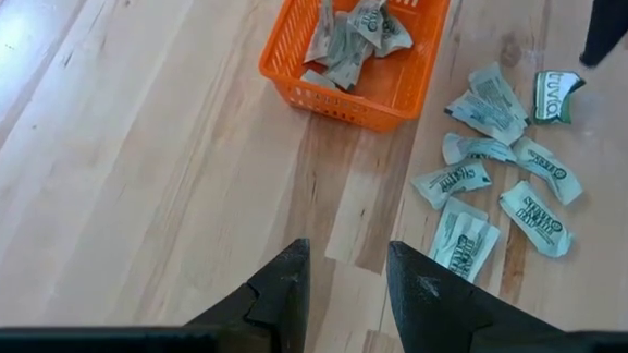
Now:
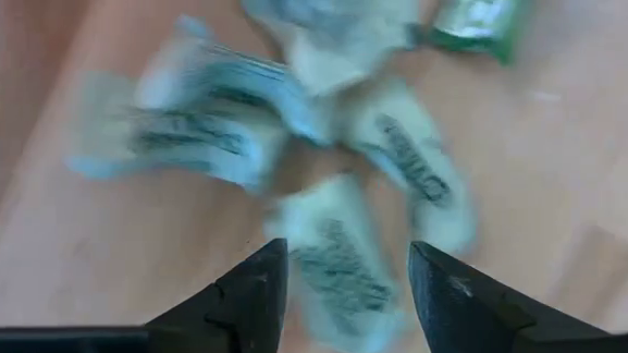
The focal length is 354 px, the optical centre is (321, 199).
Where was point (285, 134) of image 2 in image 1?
[494, 164]
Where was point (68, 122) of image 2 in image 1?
[417, 172]
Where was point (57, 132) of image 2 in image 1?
[414, 176]
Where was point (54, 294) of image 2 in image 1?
[422, 238]
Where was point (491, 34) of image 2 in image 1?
[559, 115]
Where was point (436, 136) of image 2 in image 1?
[551, 154]
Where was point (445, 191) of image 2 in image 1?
[565, 173]
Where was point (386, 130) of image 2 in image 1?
[532, 155]
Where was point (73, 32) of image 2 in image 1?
[413, 143]
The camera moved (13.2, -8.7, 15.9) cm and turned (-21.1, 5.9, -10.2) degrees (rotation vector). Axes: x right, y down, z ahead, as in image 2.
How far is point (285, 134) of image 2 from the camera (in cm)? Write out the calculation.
Same point in image 1: (494, 164)
Lens distortion: small
Without the rotation = (494, 164) rotated by (21.1, -5.9, 10.2) degrees = (480, 58)
Shift in x = 480 - 285 = 195 px
Pixels from centre = 480 - 321 = 159 px
Depth = (focal length · move right - pixels from centre · move ahead) / shift = (354 · 13.2 - 159 · 15.9) / 195 = (4672.8 - 2528.1) / 195 = 2144.7 / 195 = 11.0 cm
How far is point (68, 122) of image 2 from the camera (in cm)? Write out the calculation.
Same point in image 1: (417, 172)
Lens distortion: small
Without the rotation = (417, 172) rotated by (21.1, -5.9, 10.2) degrees = (401, 50)
Shift in x = 401 - 68 = 333 px
Pixels from centre = 401 - 321 = 80 px
Depth = (focal length · move right - pixels from centre · move ahead) / shift = (354 · 13.2 - 80 · 15.9) / 333 = (4672.8 - 1272) / 333 = 3400.8 / 333 = 10.2 cm
